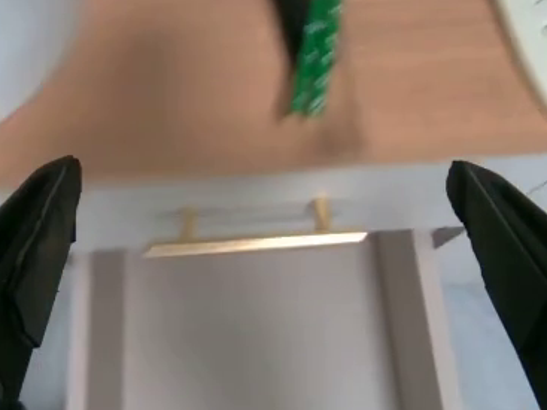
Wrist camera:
[INFO] greater camera distance (the spot at pixel (212, 397), the flat cream-white utensil near (534, 15)): the spot at pixel (212, 397)
[INFO] the spot at pixel (157, 407) camera range: 0.564 meters
[INFO] range to the spot at pixel (446, 60): 0.232 meters
[INFO] real distance the flat cream-white utensil near (534, 15) to the spot at pixel (157, 407): 0.529 meters
[INFO] Euclidean the spot at pixel (258, 380)–the spot at pixel (218, 392): 0.049 meters
